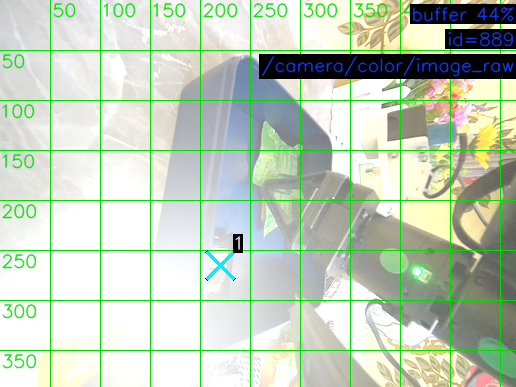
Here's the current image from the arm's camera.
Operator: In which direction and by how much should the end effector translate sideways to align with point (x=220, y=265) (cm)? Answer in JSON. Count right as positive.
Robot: {"right_cm": -0.6}
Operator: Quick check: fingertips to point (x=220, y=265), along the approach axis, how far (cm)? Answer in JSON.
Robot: {"estimate_cm": 7.9}
